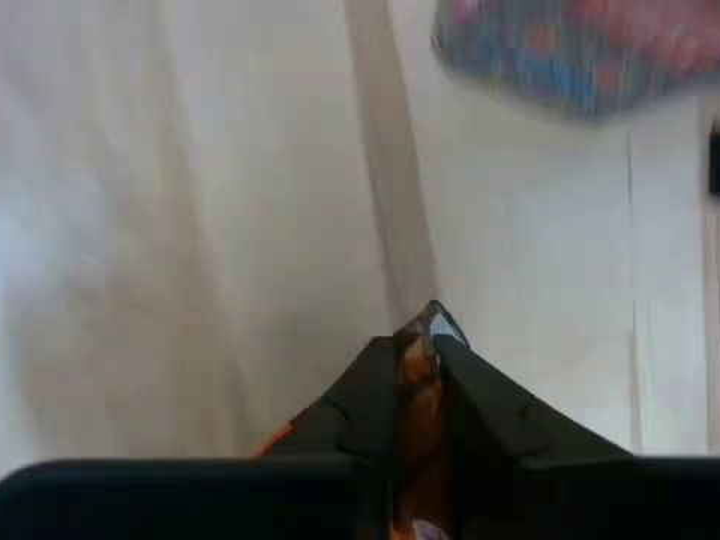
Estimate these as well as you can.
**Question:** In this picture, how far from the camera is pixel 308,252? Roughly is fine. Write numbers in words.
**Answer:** Thirteen centimetres

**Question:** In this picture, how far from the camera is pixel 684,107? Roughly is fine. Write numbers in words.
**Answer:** Sixteen centimetres

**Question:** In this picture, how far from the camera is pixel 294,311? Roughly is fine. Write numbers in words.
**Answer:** Thirteen centimetres

